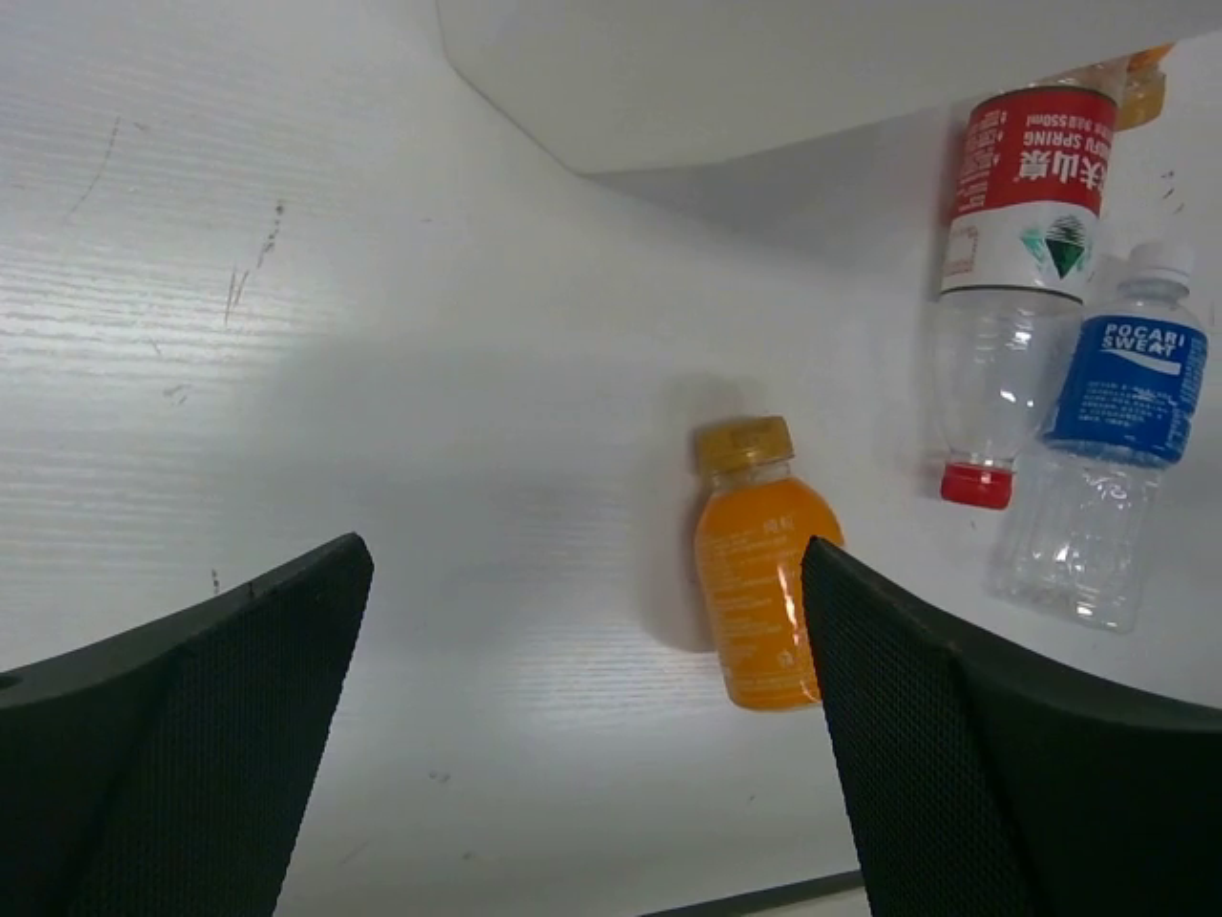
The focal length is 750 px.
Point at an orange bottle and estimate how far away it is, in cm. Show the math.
Location: (760, 516)
Endpoints: (768, 417), (768, 709)
Size in the image = 709 - 417 = 292 px
Actual size ≈ 11.7 cm
Distance from the camera = focal length · actual size / size in the image = 750 · 11.7 / 292 = 30.1 cm
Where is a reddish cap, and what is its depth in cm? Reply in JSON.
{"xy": [974, 486], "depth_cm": 35.8}
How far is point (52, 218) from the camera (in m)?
0.238
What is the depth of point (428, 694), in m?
0.301
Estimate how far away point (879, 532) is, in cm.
38.0
